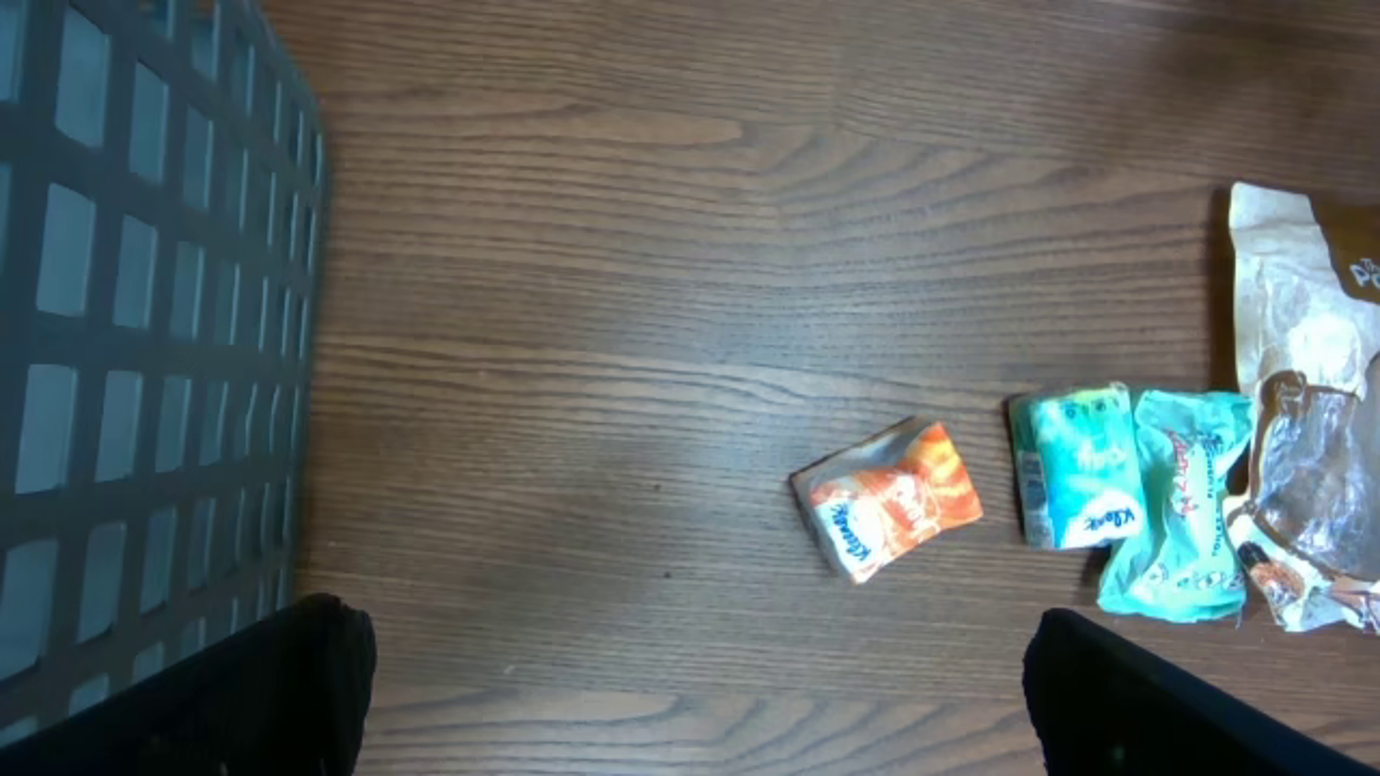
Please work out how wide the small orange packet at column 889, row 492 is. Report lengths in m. 0.054m
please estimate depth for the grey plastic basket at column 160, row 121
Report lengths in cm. 17.2cm
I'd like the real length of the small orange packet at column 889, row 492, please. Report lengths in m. 0.077m
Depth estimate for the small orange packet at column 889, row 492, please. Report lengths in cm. 31.7cm
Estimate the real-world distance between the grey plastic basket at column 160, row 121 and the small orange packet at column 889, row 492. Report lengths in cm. 28.7cm
